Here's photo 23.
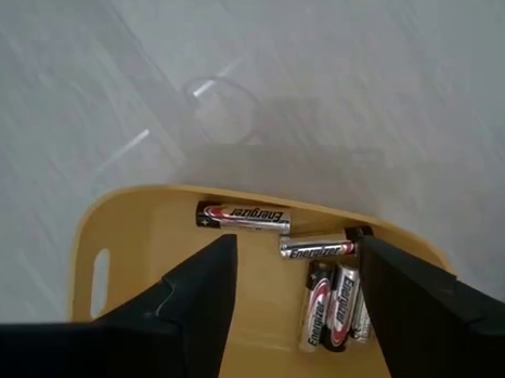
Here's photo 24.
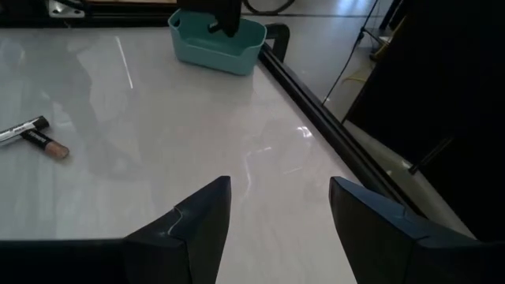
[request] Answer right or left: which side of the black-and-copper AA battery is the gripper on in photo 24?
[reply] right
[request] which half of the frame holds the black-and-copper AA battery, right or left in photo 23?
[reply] right
